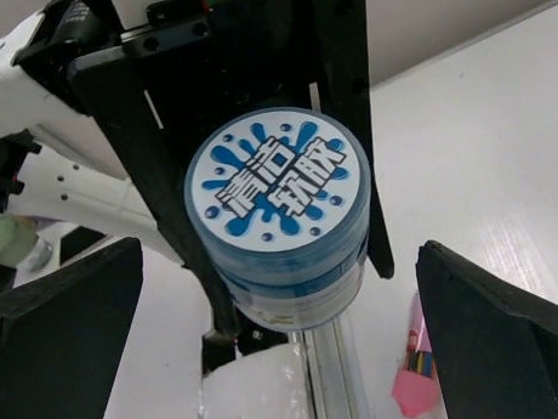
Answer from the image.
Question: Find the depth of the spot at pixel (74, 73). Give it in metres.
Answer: 0.172 metres

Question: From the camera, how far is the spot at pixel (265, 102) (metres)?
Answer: 0.213 metres

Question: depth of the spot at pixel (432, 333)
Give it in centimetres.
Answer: 13.3 centimetres

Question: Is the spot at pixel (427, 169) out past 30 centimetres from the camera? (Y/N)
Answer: Y

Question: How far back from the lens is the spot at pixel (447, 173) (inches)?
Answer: 23.5 inches

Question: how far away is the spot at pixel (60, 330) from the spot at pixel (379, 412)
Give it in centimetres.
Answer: 46.8 centimetres

